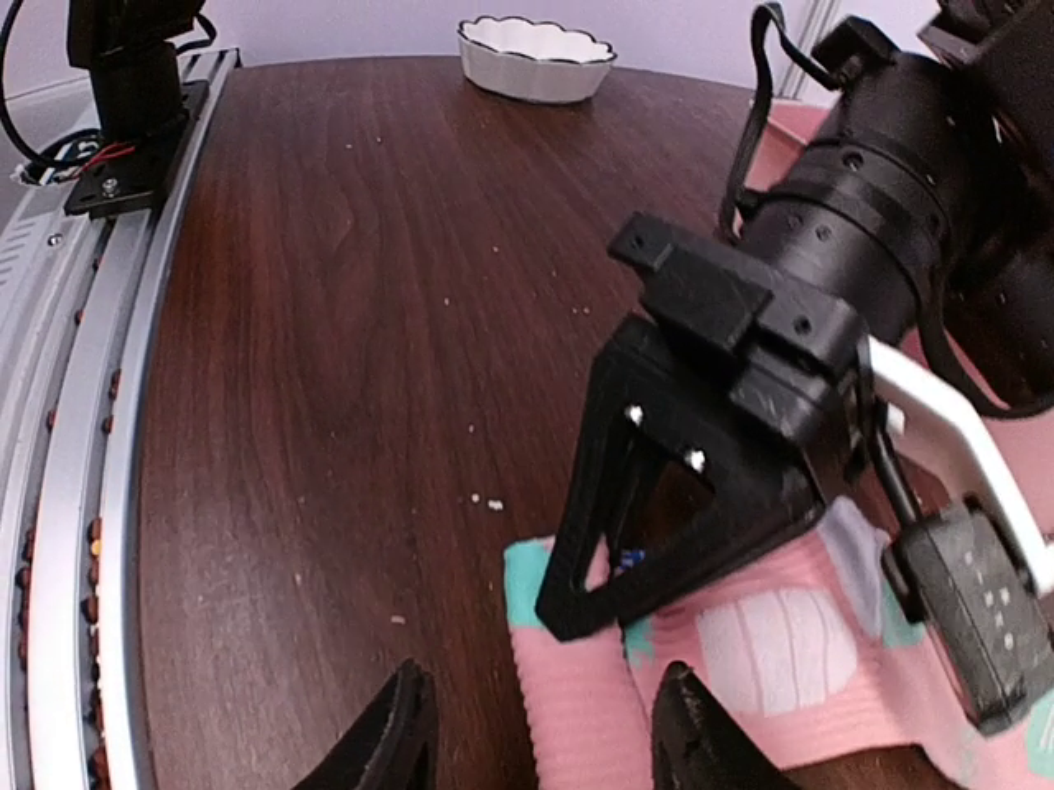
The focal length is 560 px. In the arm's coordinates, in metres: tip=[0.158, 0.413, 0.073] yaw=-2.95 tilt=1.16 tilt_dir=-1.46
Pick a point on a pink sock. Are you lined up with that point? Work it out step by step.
Pink sock: at (802, 642)
Spot straight below the gripper: (504, 731)
Gap right in the picture: about 0.093 m
Gap up in the picture: about 0.022 m
Picture right, in the arm's axes = (cos(yaw), sin(yaw)) = (cos(-2.95), sin(-2.95)) = (-0.982, -0.190)
Picture up, in the arm's axes = (-sin(yaw), cos(yaw)) = (0.190, -0.982)
Move = gap right * picture right + gap up * picture up = 0.093 * (-0.982, -0.190) + 0.022 * (0.190, -0.982) = (-0.087, -0.039) m
Goal = tip + move = (0.158, 0.413) + (-0.087, -0.039) = (0.071, 0.374) m
Length of the move = sqrt((-0.087)^2 + (-0.039)^2) = 0.095 m
Lined up (within 0.02 m)? 0.095 >= 0.02, so no
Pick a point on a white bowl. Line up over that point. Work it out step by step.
White bowl: at (521, 58)
Spot straight below the gripper: (504, 731)
Gap right in the picture: about -0.011 m (as if seen from straight overhead; perspective puts the point's pixel right of the landing spot)
Gap up in the picture: about 0.429 m
Picture right, in the arm's axes = (cos(yaw), sin(yaw)) = (cos(-2.95), sin(-2.95)) = (-0.982, -0.190)
Picture up, in the arm's axes = (-sin(yaw), cos(yaw)) = (0.190, -0.982)
Move = gap right * picture right + gap up * picture up = -0.011 * (-0.982, -0.190) + 0.429 * (0.190, -0.982) = (0.092, -0.419) m
Goal = tip + move = (0.158, 0.413) + (0.092, -0.419) = (0.250, -0.006) m
Length of the move = sqrt(0.092^2 + (-0.419)^2) = 0.429 m
Already lined up (within 0.02 m)? 0.429 >= 0.02, so no
